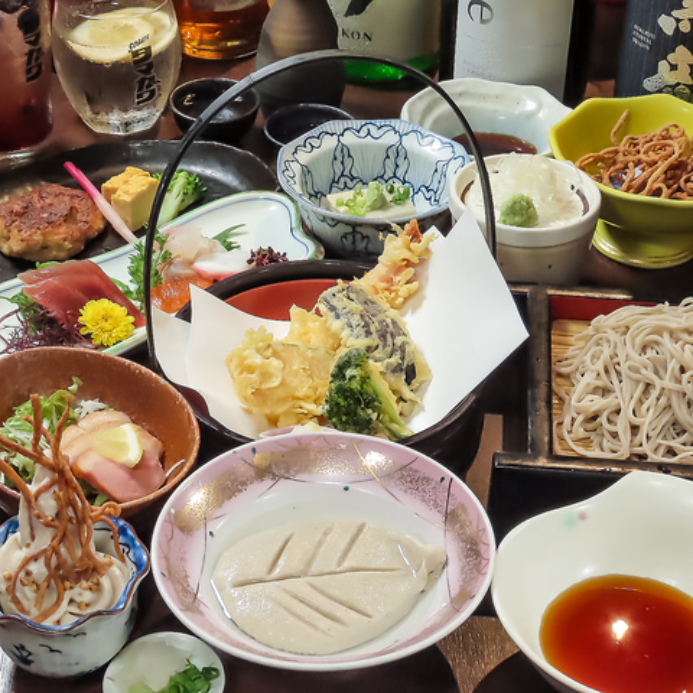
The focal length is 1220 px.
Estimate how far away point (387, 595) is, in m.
0.52
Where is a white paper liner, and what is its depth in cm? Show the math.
Pixel: (433, 319)
Edge pixels: (162, 365), (517, 311)
Apparent span = sqrt((517 - 162)**2 + (365 - 311)**2) = 359 px
True span ~ 18.9 cm
Depth = focal length * true span / apparent span = 1220 * 18.9 / 359 = 64.2 cm
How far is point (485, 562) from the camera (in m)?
0.52
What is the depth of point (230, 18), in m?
1.03
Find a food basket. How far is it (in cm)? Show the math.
Pixel: (321, 57)
Edge pixels: (240, 83), (459, 472)
Apparent span = sqrt((459 - 240)**2 + (472 - 83)**2) = 446 px
True span ~ 21.8 cm
Depth = focal length * true span / apparent span = 1220 * 21.8 / 446 = 59.6 cm
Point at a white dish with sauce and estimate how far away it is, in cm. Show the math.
Pixel: (319, 497)
Edge pixels: (155, 532), (493, 534)
Apparent span = sqrt((493 - 155)**2 + (534 - 532)**2) = 338 px
True span ~ 15.3 cm
Depth = focal length * true span / apparent span = 1220 * 15.3 / 338 = 55.2 cm
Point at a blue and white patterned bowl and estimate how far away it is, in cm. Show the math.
Pixel: (363, 166)
Edge pixels: (283, 188), (468, 160)
Apparent span = sqrt((468 - 283)**2 + (188 - 160)**2) = 187 px
True span ~ 12.0 cm
Depth = focal length * true span / apparent span = 1220 * 12.0 / 187 = 78.3 cm
